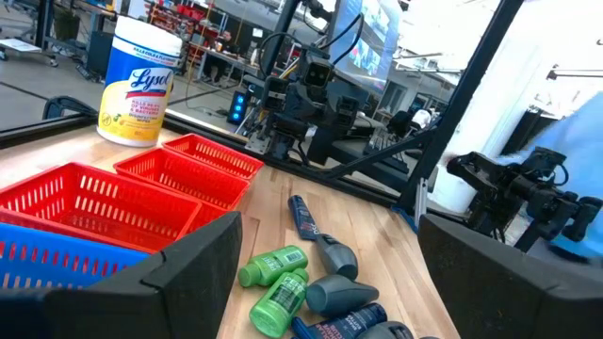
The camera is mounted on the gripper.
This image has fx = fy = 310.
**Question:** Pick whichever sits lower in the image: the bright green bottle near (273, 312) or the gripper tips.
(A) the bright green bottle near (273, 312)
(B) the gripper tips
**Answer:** A

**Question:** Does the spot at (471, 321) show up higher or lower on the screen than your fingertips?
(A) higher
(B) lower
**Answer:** B

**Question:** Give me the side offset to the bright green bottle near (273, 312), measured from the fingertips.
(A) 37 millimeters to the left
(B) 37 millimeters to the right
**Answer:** A

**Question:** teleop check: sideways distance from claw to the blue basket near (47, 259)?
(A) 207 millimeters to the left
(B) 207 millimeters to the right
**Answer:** A

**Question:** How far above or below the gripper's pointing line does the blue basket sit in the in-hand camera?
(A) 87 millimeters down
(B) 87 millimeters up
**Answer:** A

